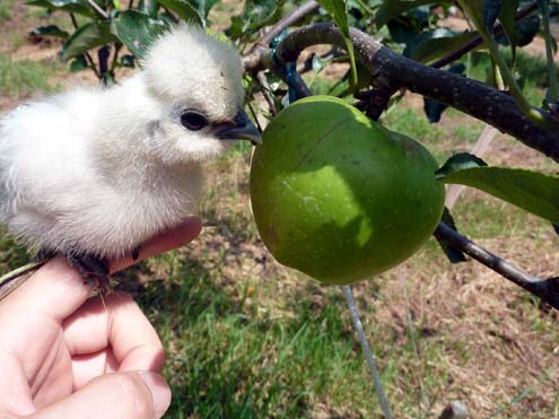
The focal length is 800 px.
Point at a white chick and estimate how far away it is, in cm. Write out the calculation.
Position in the image: (116, 154)
Opposite edges: (8, 226), (241, 70)
Apparent span = sqrt((241 - 8)^2 + (226 - 70)^2) = 280 px
True span ≈ 12.5 cm
Depth = focal length * true span / apparent span = 800 * 12.5 / 280 = 35.7 cm
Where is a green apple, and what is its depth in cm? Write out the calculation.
Position in the image: (340, 191)
Opposite edges: (256, 148), (426, 236)
Apparent span = sqrt((426 - 256)^2 + (236 - 148)^2) = 191 px
True span ≈ 6.7 cm
Depth = focal length * true span / apparent span = 800 * 6.7 / 191 = 28.1 cm
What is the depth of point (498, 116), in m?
0.239
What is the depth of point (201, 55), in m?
0.326
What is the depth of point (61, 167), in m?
0.358
